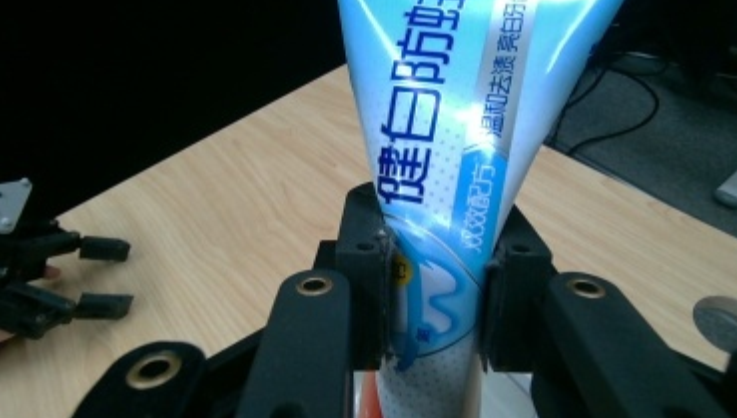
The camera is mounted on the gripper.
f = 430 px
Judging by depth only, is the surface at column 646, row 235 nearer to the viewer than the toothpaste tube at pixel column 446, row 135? no
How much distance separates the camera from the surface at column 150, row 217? The camera is 48.0 cm from the surface at column 150, row 217.
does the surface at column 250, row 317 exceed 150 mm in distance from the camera yes
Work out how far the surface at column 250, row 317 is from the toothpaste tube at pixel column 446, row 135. Around 33.1 cm, point to point.
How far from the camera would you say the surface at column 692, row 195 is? It's about 117.1 cm away.
